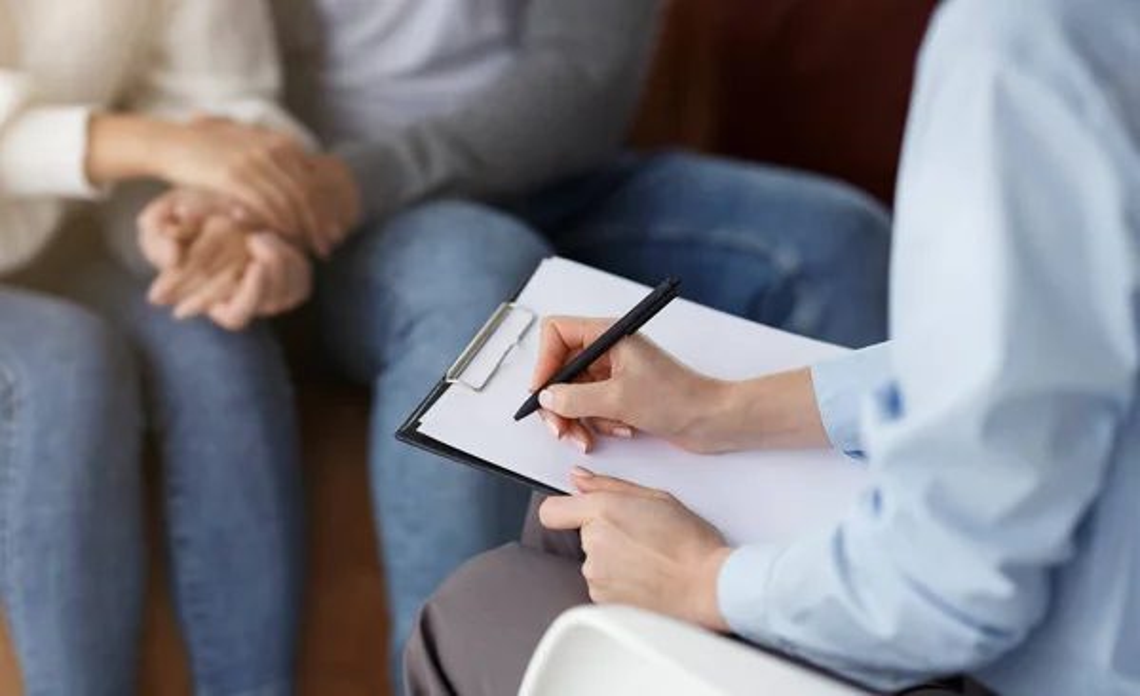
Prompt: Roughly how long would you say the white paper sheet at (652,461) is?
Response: Around 0.33 metres long.

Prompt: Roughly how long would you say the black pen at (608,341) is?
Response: Around 0.16 metres long.

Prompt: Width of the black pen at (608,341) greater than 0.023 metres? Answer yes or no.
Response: no

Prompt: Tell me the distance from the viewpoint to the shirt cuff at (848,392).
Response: I'd say 1.44 metres.

